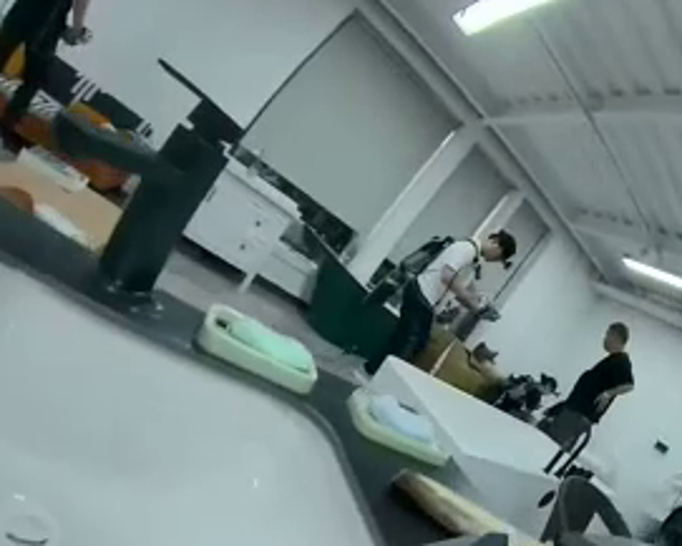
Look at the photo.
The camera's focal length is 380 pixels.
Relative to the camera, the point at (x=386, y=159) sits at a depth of 3.98 m.
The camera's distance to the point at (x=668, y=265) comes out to 3.02 m.
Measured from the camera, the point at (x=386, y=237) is 4.17 m away.
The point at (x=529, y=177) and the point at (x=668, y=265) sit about 1.88 m from each other.
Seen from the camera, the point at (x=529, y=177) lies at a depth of 4.04 m.
